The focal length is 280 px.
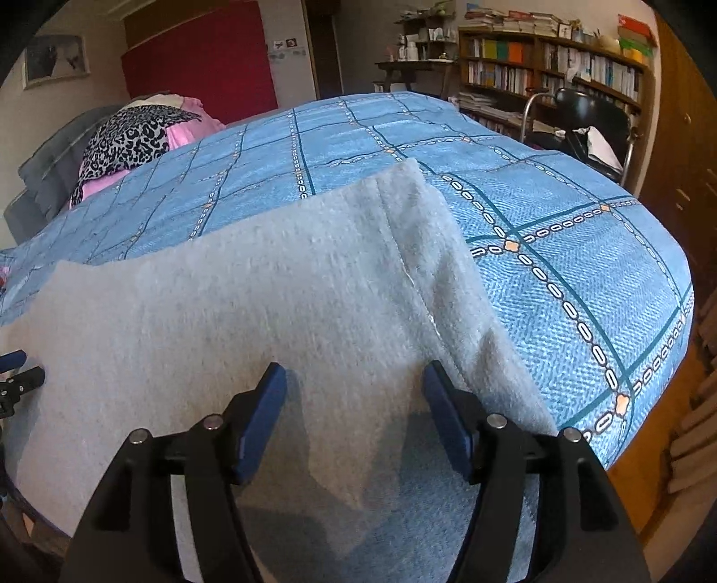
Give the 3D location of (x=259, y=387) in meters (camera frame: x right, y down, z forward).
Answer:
(-0.034, 0.032, 0.090)

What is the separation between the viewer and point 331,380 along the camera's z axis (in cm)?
11.2

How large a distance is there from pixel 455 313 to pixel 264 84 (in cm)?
368.9

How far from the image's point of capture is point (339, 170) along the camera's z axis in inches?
12.39

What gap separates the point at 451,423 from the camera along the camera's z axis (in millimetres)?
76

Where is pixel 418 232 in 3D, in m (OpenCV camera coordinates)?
(0.031, -0.031, 0.130)

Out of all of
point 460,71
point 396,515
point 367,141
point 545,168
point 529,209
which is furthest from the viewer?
point 460,71

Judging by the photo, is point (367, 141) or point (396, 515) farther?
point (367, 141)

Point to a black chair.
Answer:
[591,120]

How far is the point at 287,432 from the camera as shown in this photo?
102 millimetres

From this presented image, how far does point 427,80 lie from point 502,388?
3.507m

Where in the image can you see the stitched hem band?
[429, 250]

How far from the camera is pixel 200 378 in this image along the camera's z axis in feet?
0.384

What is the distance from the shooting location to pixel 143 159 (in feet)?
2.564

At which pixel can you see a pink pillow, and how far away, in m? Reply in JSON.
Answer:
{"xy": [179, 134], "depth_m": 0.840}

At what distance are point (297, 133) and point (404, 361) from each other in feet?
1.846

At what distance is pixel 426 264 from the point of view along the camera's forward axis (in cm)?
12.4

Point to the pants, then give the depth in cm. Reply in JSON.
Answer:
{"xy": [251, 305], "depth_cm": 13.7}

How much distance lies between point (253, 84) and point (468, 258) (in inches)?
144.19

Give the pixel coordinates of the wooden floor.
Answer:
[645, 457]

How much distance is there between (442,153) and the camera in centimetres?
31.7

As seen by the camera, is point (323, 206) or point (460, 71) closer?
point (323, 206)
